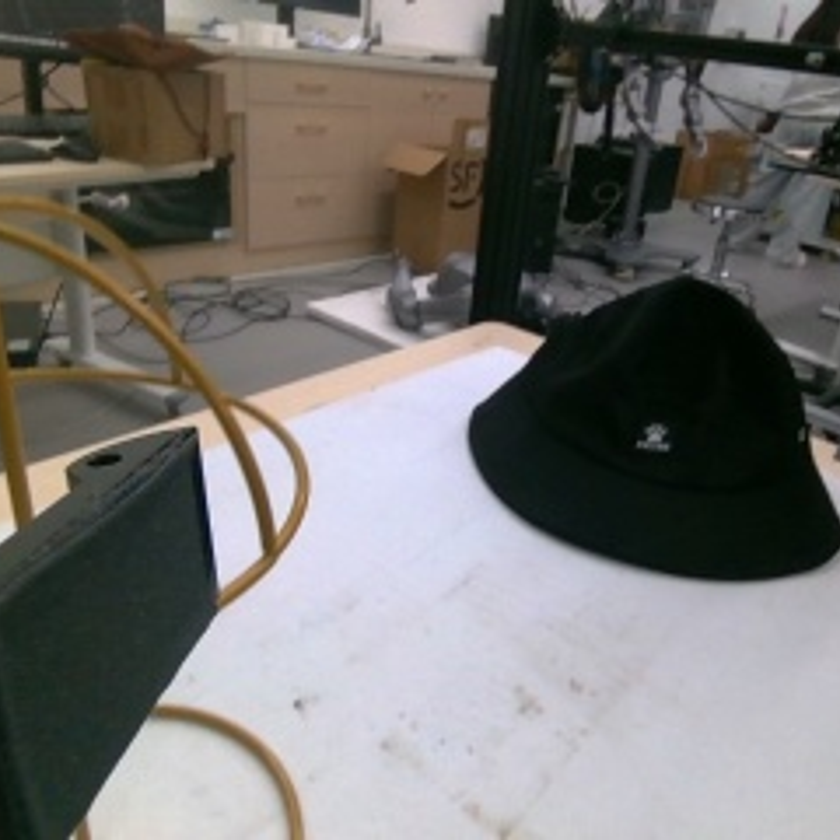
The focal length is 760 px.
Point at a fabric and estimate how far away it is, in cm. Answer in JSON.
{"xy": [638, 442], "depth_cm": 57.4}
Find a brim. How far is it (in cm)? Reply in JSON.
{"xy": [761, 533], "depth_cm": 54.4}
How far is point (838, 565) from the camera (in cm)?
55.4
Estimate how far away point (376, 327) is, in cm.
253.3
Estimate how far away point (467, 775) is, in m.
0.355
